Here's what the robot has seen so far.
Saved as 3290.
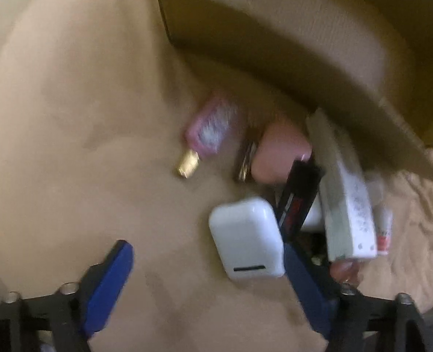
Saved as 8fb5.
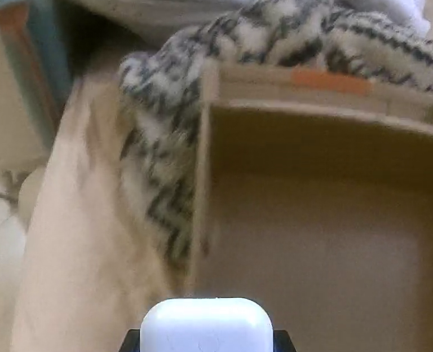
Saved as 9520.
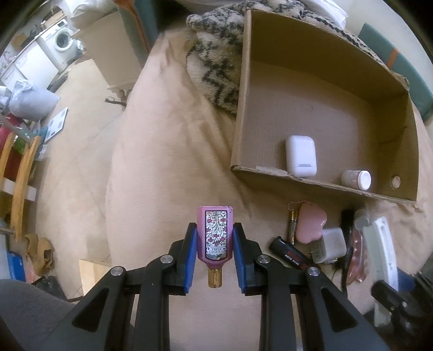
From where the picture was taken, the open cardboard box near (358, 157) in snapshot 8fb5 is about 283 millimeters away.
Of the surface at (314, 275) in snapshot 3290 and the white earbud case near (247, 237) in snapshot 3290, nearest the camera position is the surface at (314, 275) in snapshot 3290.
